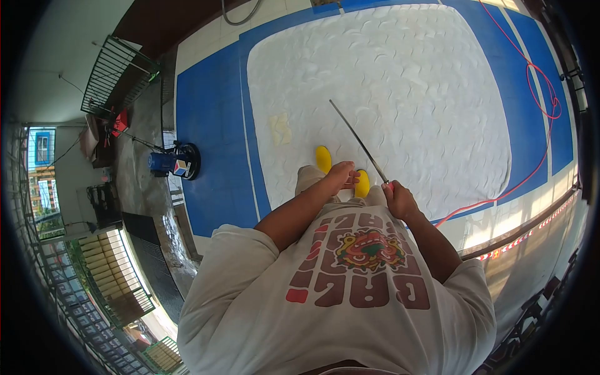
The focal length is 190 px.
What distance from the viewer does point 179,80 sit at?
180.1 centimetres

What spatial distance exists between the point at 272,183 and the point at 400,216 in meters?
1.145

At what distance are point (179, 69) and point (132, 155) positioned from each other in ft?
5.635

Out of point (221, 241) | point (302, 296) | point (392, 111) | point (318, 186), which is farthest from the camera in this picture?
point (392, 111)

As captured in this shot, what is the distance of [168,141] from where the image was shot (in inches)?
75.74

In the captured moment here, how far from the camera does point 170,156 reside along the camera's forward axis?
148.0 centimetres

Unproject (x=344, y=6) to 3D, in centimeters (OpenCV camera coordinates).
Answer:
(37.6, -129.0, 122.4)

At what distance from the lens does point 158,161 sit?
1.354m

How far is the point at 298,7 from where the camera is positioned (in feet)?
4.327

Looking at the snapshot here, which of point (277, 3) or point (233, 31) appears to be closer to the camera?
point (277, 3)

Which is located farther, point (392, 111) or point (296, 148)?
point (296, 148)

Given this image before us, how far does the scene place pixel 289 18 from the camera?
1358 mm

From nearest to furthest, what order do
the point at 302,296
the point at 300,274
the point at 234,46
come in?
the point at 302,296, the point at 300,274, the point at 234,46

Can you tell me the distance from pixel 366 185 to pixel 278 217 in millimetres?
931

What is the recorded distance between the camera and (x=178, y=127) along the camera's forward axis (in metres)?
1.841

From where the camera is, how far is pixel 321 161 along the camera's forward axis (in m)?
1.207

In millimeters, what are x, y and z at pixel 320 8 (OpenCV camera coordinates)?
(175, -1284, 1274)

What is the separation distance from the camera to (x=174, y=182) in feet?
18.607

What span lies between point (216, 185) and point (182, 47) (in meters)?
1.780

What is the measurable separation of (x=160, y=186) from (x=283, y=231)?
239.9 cm

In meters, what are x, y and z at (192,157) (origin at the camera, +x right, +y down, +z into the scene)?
(-1.059, 0.002, 1.682)

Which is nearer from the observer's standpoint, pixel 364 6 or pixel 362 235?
pixel 362 235

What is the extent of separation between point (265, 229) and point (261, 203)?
1215 mm
